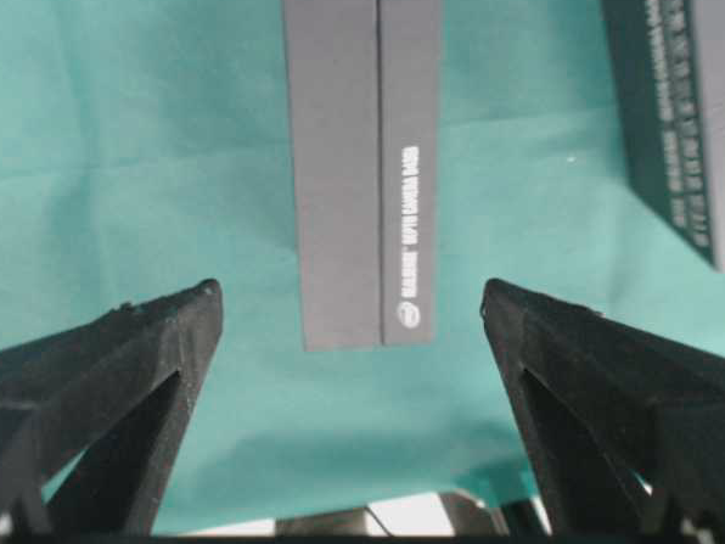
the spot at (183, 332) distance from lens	5.5 inches.
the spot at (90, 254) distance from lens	14.4 inches.
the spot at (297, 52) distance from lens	9.9 inches.
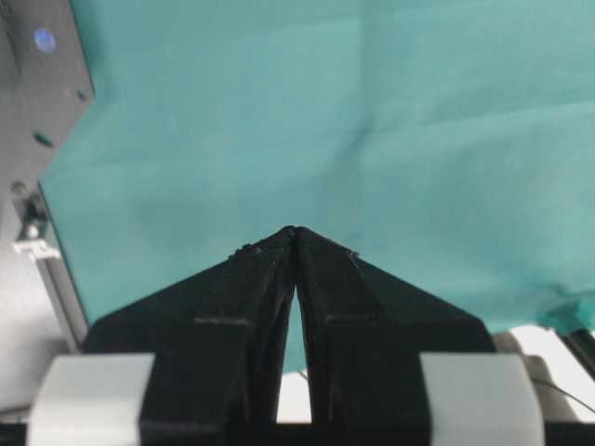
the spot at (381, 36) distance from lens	15.8 inches.
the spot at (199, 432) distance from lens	2.9 inches.
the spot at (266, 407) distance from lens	4.8 inches.
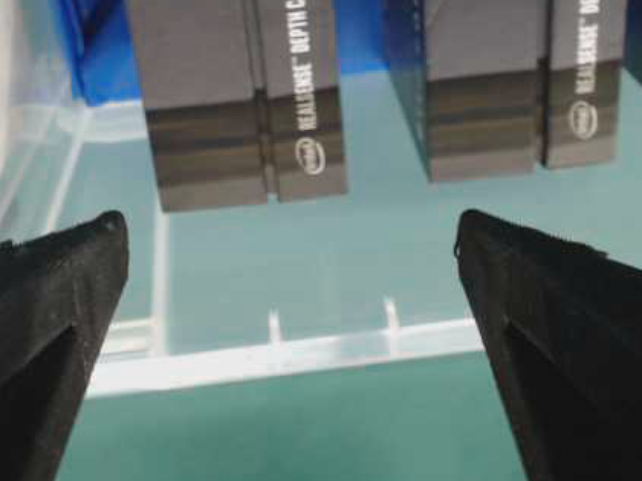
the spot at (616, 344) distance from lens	4.1 inches.
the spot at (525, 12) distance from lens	10.3 inches.
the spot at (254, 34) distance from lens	10.3 inches.
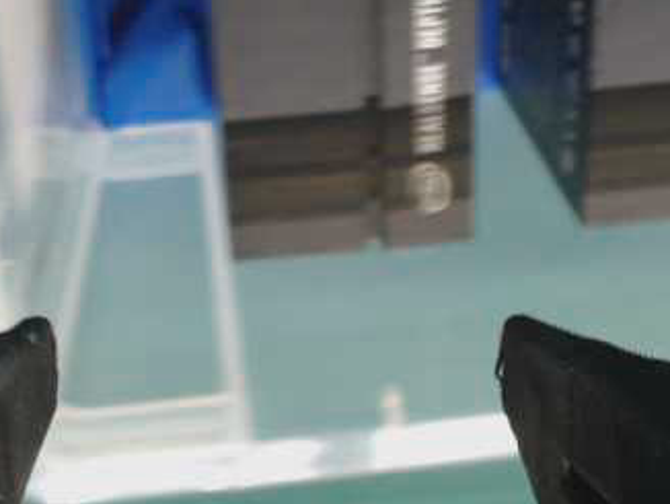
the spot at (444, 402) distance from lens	10.4 inches.
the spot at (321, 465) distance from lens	10.1 inches.
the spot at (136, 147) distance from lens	14.6 inches.
